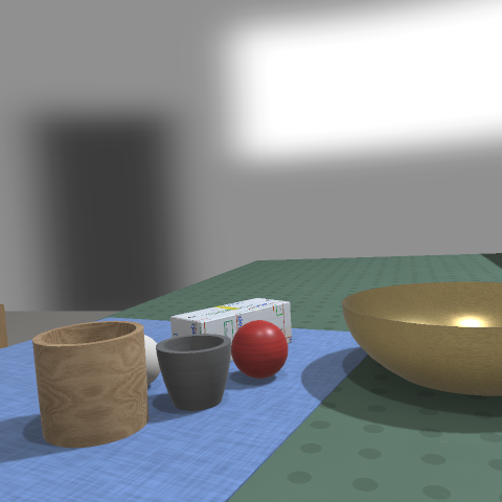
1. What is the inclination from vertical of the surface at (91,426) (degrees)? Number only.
2
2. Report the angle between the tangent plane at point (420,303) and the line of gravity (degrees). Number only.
22
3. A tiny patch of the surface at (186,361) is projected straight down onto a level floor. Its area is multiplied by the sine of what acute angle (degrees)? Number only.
6
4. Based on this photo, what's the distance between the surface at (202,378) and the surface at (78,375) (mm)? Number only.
76
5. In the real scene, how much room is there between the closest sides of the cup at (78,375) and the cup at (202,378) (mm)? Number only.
9
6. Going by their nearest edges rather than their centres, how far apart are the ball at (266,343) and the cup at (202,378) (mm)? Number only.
17
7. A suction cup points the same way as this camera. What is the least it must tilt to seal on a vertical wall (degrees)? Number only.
4
